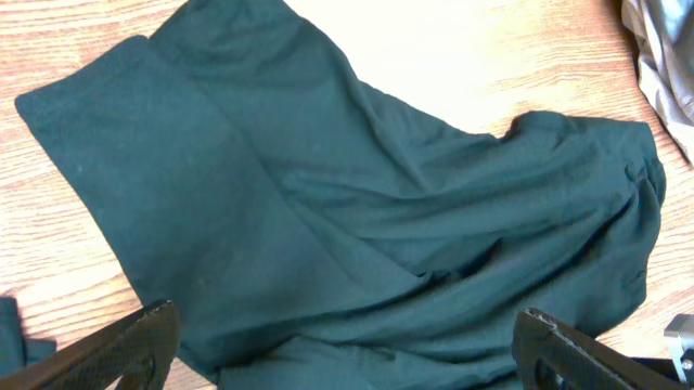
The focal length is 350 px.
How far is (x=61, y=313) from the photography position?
0.932 feet

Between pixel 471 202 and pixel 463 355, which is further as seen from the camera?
pixel 471 202

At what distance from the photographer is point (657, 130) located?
0.431 metres

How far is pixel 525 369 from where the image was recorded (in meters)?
0.090

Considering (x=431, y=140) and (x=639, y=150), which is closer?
(x=431, y=140)

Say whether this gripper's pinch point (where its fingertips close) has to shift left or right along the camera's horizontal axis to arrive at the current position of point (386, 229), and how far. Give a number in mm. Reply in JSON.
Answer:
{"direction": "right", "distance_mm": 38}

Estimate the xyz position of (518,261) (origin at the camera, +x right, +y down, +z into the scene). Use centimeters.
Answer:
(16.9, 6.5, 34.9)

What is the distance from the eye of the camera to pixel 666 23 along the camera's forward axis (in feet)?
1.256

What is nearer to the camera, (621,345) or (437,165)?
(437,165)

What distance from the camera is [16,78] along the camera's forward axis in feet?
0.963

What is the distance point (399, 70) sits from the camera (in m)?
0.367

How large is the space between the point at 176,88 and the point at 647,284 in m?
0.553

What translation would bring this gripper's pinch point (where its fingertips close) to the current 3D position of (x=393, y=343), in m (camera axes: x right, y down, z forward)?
(0.042, 0.103, 0.231)

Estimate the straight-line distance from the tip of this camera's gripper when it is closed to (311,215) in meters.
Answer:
0.242

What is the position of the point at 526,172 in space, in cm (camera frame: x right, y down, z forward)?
(19.1, -2.5, 37.7)

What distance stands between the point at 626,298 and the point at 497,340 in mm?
174

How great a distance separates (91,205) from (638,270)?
54.6 cm

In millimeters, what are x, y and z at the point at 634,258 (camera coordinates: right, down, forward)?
(307, 67, 374)

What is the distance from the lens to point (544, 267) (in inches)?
14.13

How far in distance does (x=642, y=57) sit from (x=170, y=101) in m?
0.533

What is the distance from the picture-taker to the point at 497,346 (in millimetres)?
332

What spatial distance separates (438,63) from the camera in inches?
14.87

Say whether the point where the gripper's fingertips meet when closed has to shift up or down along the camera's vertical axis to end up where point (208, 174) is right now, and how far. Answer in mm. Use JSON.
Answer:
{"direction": "up", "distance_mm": 53}

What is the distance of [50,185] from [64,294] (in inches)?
3.57
